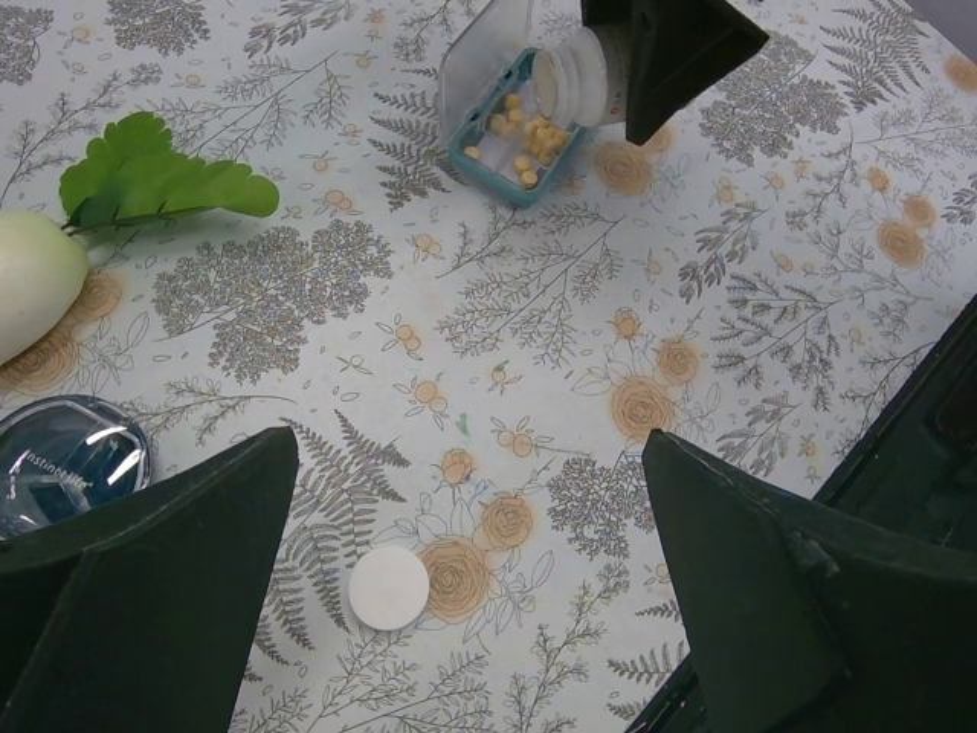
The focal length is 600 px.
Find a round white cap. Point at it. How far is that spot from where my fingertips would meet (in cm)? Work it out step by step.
Where the fingertips would meet: at (471, 444), depth ≈ 14.9 cm
Round white cap: at (388, 581), depth ≈ 29.5 cm
Forward = object depth − fingertip depth = 29.5 − 14.9 = 14.6 cm
Right of the fingertips ≈ -4.2 cm
Down from the fingertips ≈ 8.5 cm
Straight-line distance = √(forward² + right² + down²) = √(14.6² + (-4.2)² + 8.5²) = 17.4 cm
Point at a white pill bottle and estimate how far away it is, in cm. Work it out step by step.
Position in the image: (582, 75)
Opposite edges: (533, 74), (628, 74)
Size in pixels = 628 − 533 = 95 px
Actual size ≈ 5.0 cm
Depth = focal length × actual size ÷ size in pixels = 600 × 5.0 ÷ 95 = 31.6 cm
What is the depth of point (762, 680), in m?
0.09
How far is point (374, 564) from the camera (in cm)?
29.6
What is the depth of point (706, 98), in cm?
44.7
